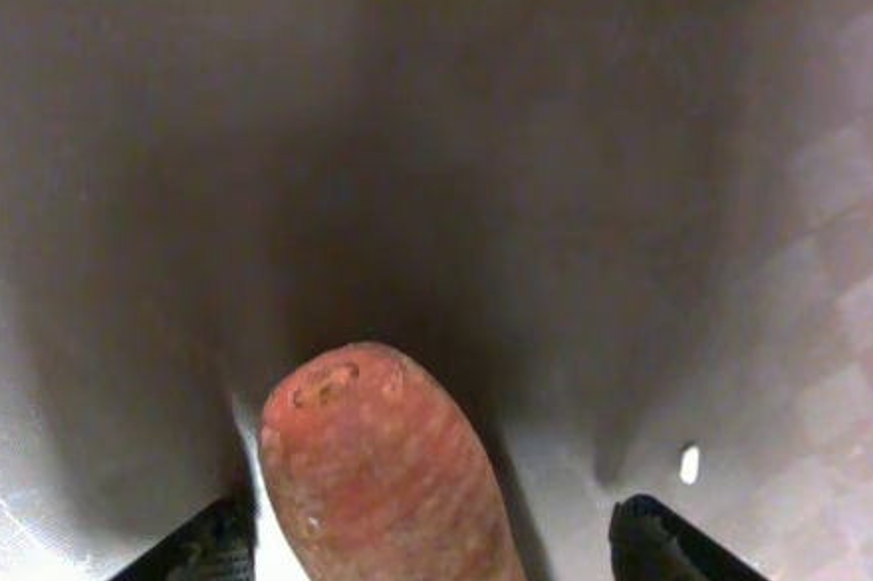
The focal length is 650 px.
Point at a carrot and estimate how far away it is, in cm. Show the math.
Pixel: (379, 482)
Opposite edges: (295, 554), (496, 486)
Size in the image = sqrt((496 - 295)^2 + (554 - 486)^2) = 212 px
True size ≈ 2.5 cm
Depth = focal length * true size / size in the image = 650 * 2.5 / 212 = 7.7 cm
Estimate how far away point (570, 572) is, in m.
0.11
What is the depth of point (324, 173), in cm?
8.4
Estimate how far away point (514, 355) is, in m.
0.10
